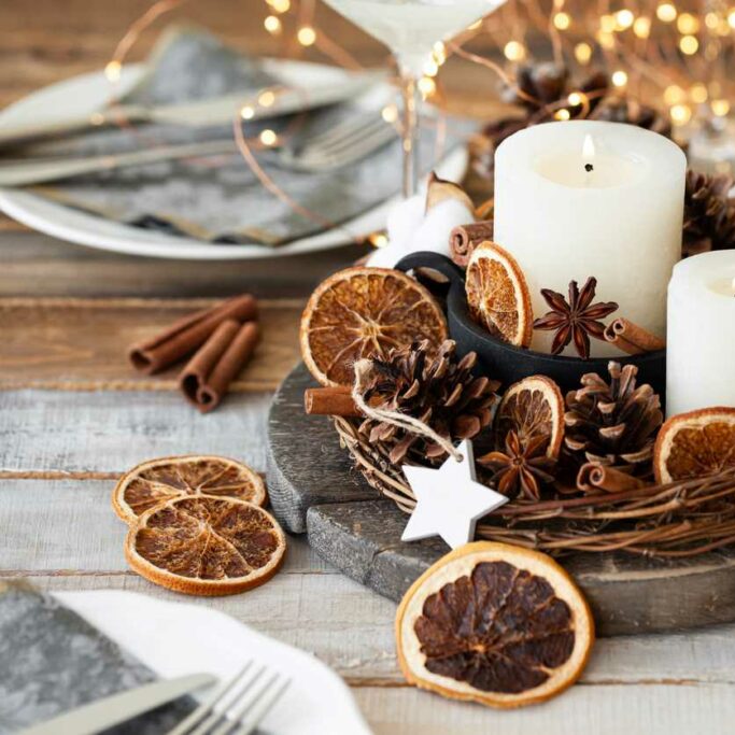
Prompt: Any idea how far the pine cone at x=551, y=100 is from the decorative centerpiece arrangement at x=602, y=396?
Response: about 22.7 cm

Prompt: What depth does the camera see the decorative centerpiece arrangement at x=602, y=396 at?
Response: about 77.9 cm

Prompt: Where along the depth axis is the pine cone at x=551, y=100, counting from the camera?
Response: about 96.3 cm

